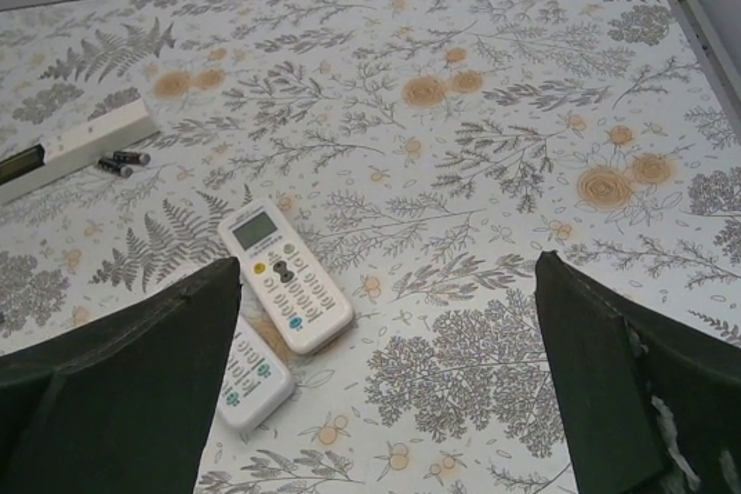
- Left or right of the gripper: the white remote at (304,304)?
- left
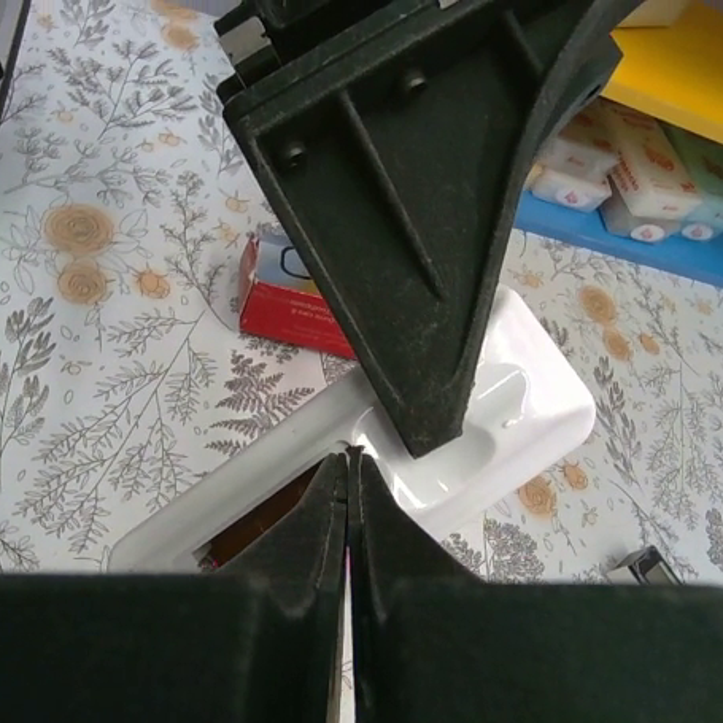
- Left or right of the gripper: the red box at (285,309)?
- left
